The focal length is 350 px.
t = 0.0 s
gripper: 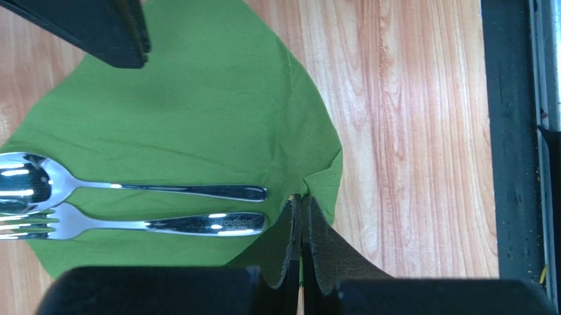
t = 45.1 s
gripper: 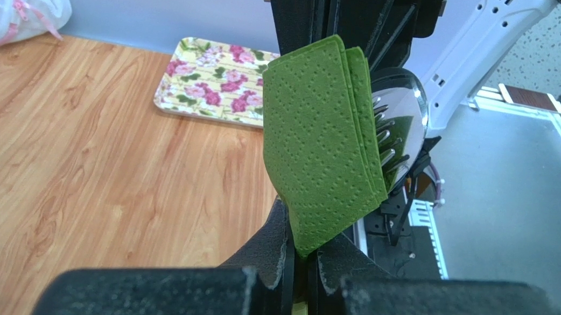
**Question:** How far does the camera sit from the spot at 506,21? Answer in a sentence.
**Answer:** Measured from the camera, the spot at 506,21 is 34.9 centimeters away.

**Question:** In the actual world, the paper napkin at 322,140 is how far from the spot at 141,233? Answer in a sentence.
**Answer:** The estimated distance from the spot at 141,233 to the paper napkin at 322,140 is 42.5 centimeters.

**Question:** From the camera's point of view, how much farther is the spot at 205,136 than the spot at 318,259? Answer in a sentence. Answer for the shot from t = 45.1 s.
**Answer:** Relative to the spot at 318,259, the spot at 205,136 is further back by 49.6 centimeters.

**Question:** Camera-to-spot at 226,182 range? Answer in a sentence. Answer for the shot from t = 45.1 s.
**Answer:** The spot at 226,182 sits 52.9 centimeters from the camera.

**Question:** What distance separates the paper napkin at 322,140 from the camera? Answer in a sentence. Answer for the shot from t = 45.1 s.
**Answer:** The paper napkin at 322,140 is at a depth of 9.2 centimeters.

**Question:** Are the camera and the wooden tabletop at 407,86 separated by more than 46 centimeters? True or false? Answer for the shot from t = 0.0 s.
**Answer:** false

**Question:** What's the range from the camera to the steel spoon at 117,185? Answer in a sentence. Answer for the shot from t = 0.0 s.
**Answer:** The estimated depth of the steel spoon at 117,185 from the camera is 21.4 centimeters.

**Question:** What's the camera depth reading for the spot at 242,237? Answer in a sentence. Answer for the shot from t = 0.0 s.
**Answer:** The picture puts the spot at 242,237 at a depth of 20.9 centimeters.

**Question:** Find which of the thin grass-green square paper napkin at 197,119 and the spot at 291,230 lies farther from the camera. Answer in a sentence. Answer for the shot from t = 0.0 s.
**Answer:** In terms of distance to the camera, between the thin grass-green square paper napkin at 197,119 and the spot at 291,230 the larger belongs to the thin grass-green square paper napkin at 197,119.

